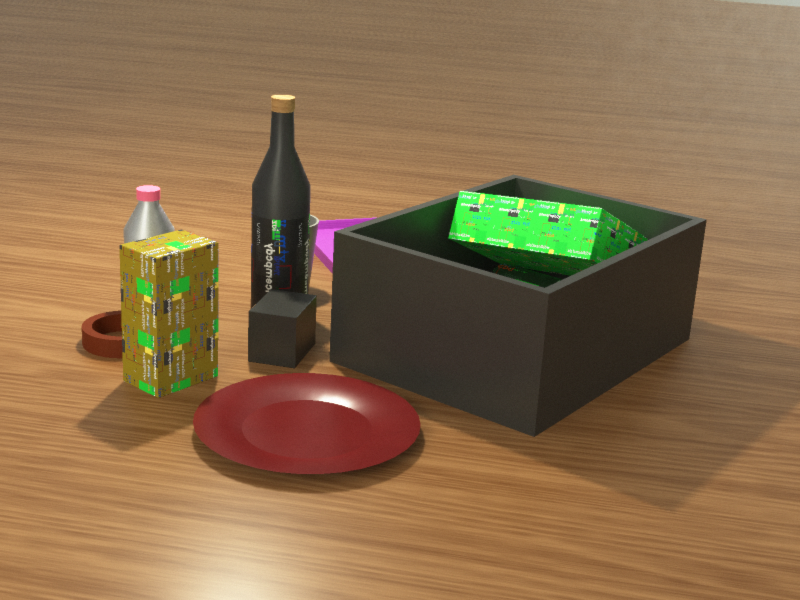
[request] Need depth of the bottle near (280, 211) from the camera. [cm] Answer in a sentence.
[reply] The bottle near (280, 211) has a depth from the camera of 157 cm.
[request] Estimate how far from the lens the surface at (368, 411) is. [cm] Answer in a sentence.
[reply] The surface at (368, 411) lies at roughly 139 cm from the camera.
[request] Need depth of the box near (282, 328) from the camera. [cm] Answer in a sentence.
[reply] The box near (282, 328) has a depth from the camera of 149 cm.
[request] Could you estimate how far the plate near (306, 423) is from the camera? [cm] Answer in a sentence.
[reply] From the look of it, the plate near (306, 423) is 136 cm from the camera.
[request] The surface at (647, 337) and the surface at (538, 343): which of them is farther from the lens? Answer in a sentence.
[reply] Comparing how far the surface at (647, 337) and the surface at (538, 343) are from the camera, the farther is the surface at (647, 337).
